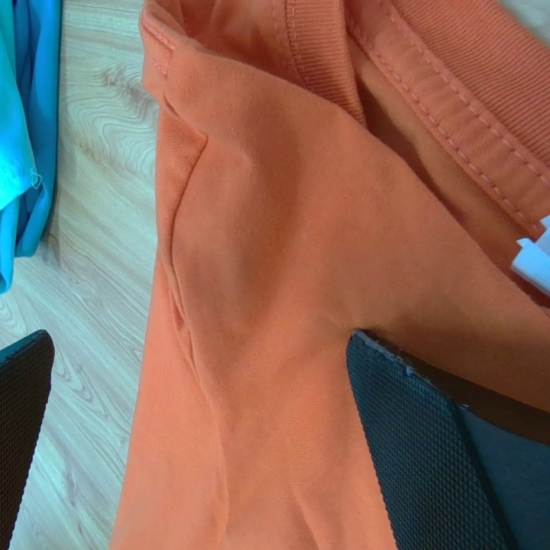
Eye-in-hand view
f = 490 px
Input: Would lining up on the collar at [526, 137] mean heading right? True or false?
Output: true
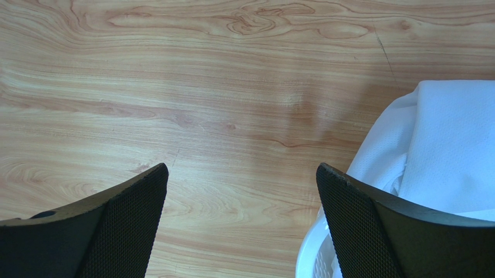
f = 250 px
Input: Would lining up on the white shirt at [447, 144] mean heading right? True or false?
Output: true
